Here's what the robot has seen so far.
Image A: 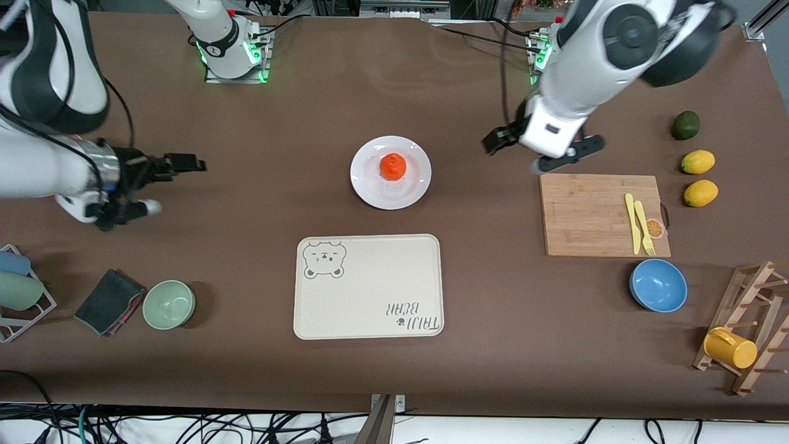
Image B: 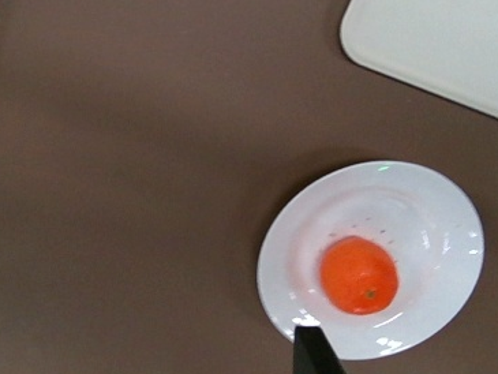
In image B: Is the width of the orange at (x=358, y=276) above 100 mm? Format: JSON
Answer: {"answer": false}
